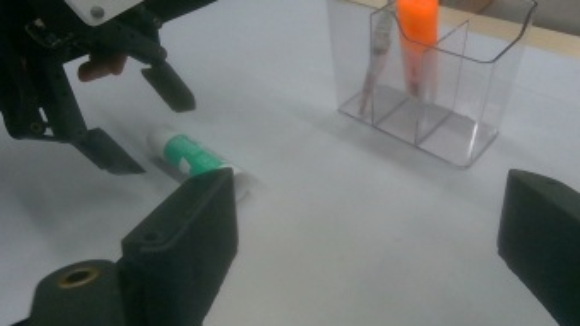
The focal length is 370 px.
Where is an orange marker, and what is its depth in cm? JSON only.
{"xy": [415, 2], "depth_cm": 21.6}
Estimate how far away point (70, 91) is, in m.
0.22
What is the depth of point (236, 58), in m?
0.42
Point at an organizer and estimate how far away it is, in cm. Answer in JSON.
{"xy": [440, 113], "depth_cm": 25.1}
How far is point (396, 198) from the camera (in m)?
0.25
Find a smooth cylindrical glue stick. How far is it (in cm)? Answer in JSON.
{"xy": [174, 147], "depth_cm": 27.4}
